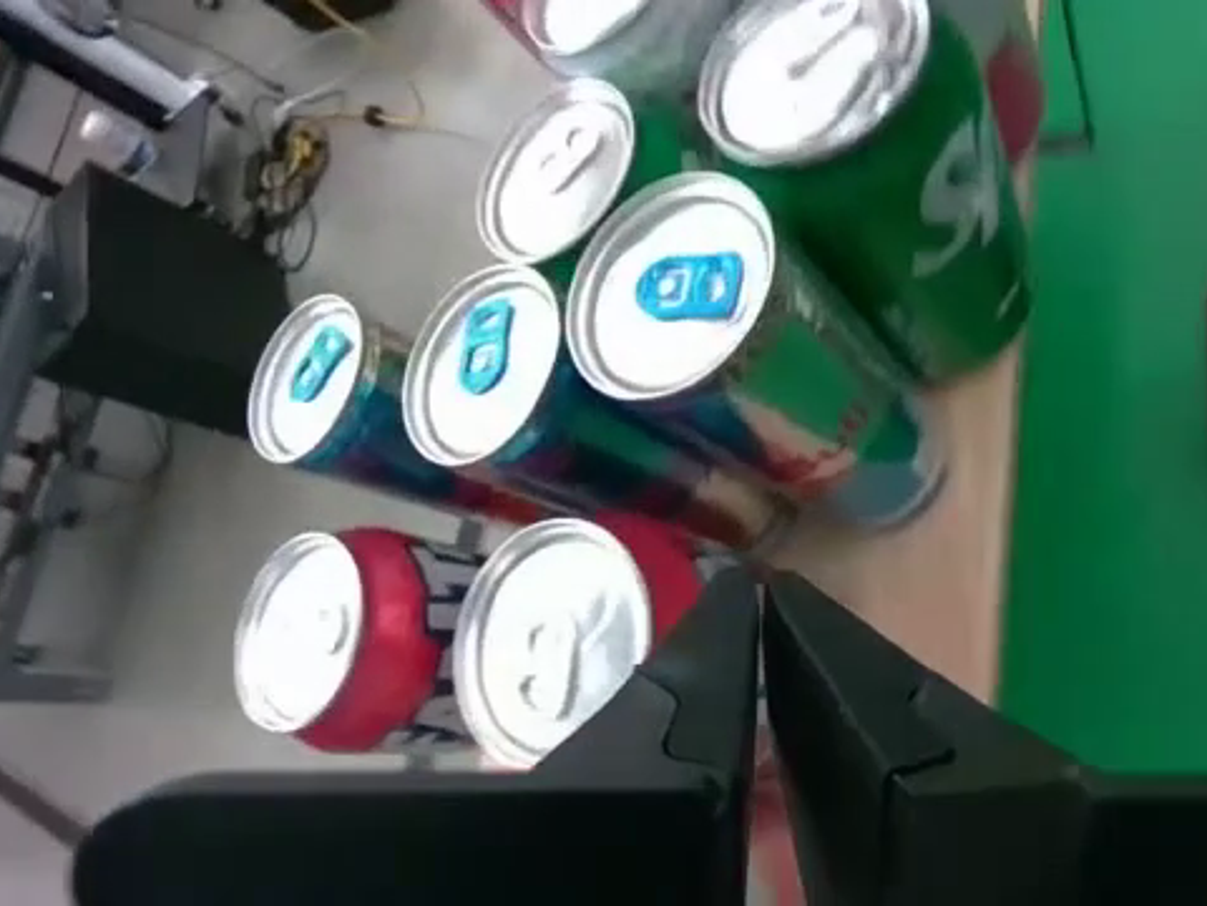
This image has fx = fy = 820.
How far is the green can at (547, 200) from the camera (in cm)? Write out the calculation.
Real size ≈ 5.3 cm
Edge pixels: (494, 253), (642, 109)
Size in the image = sqrt((642 - 494)^2 + (253 - 109)^2) = 206 px
Depth = focal length * real size / size in the image = 820 * 5.3 / 206 = 21.1 cm
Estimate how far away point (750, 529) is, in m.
0.269
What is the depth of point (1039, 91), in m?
0.259
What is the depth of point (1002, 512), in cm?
25.1
